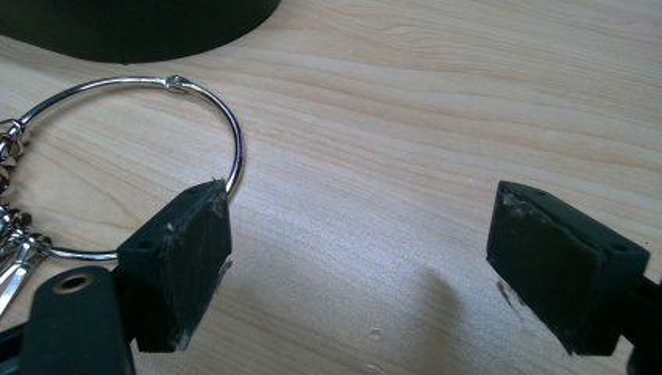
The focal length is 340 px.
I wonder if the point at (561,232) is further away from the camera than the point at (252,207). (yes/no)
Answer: no
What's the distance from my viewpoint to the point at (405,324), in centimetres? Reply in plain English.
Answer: The distance between the lens and the point at (405,324) is 10.4 centimetres.
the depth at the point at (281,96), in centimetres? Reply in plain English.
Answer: Along the camera's viewing axis, the point at (281,96) is 15.4 centimetres out.
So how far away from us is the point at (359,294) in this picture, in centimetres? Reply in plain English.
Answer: The distance between the lens and the point at (359,294) is 10.8 centimetres.
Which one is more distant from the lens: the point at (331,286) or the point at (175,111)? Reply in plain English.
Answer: Comparing the point at (331,286) with the point at (175,111), the object at greater depth is the point at (175,111).
